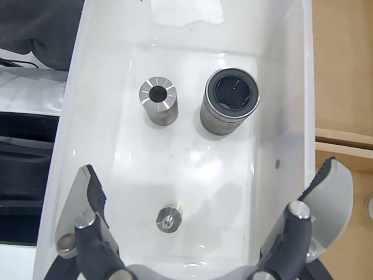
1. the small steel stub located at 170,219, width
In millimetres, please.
About 24 millimetres.
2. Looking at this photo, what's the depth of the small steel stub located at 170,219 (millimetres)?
It's 180 millimetres away.
